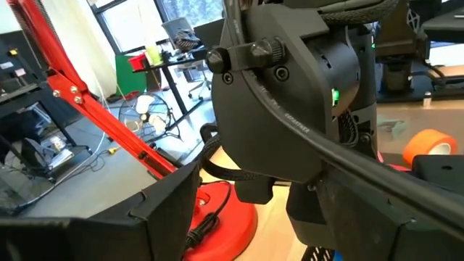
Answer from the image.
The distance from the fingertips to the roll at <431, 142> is 31.1 cm.
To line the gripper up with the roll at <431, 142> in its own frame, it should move 24.4 cm to the right and 5.9 cm down.
